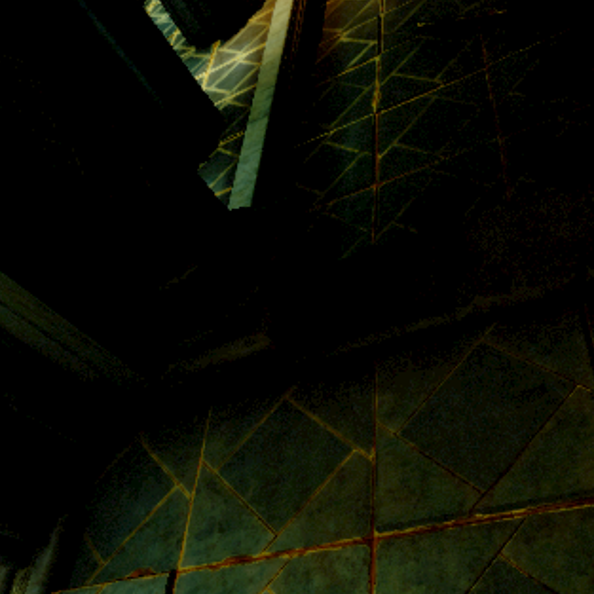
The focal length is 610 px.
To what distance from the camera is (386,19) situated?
782cm

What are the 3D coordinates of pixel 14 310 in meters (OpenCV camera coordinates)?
(-1.31, 0.11, 3.20)

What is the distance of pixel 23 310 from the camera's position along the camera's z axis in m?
3.19

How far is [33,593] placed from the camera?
338 centimetres

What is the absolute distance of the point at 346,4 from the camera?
345 inches

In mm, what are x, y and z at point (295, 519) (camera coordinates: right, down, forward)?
(-3, 1091, 2855)

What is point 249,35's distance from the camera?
8928mm

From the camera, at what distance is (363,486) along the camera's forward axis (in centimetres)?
276

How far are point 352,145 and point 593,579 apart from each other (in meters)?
4.99

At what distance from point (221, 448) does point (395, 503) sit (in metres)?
1.22

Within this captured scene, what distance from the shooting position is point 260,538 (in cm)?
289

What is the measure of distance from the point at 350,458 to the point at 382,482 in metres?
0.28

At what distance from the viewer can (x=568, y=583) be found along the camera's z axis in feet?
6.53

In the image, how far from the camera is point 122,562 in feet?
10.9

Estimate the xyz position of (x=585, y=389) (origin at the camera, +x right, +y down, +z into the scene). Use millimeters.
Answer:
(1243, 403, 2421)

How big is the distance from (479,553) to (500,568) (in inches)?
4.3
